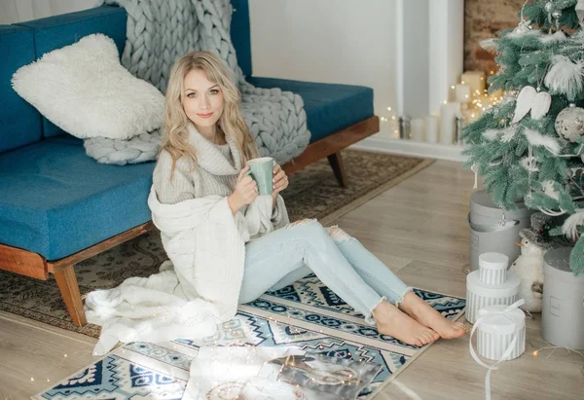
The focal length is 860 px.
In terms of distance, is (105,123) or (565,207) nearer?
(565,207)

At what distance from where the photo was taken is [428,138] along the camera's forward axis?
164 inches

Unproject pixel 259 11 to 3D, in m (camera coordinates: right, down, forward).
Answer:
(-0.17, -1.01, 4.59)

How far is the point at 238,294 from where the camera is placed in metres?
2.45

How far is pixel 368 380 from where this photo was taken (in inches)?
83.5

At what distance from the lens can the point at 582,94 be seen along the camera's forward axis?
2229 millimetres

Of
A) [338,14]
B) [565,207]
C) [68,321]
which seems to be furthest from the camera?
[338,14]

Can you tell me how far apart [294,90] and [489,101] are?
1160 millimetres

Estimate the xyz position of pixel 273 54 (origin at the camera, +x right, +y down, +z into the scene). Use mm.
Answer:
(-98, -785, 4633)

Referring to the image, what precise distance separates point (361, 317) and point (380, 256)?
514 millimetres

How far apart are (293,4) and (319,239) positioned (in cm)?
236

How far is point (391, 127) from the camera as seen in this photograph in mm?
4320

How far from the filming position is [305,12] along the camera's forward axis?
14.5 ft

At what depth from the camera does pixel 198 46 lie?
344 centimetres

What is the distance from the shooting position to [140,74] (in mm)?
3193

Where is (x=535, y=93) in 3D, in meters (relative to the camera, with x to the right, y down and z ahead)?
(0.64, -0.28, 2.24)

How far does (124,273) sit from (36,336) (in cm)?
46

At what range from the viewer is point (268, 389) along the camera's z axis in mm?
2086

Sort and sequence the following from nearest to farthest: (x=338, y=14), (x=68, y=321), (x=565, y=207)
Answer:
(x=565, y=207), (x=68, y=321), (x=338, y=14)

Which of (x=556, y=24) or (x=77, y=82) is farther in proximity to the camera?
(x=77, y=82)

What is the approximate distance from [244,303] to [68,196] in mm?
603

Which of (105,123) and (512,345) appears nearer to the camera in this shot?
(512,345)

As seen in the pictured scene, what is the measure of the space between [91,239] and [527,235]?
1.25 meters
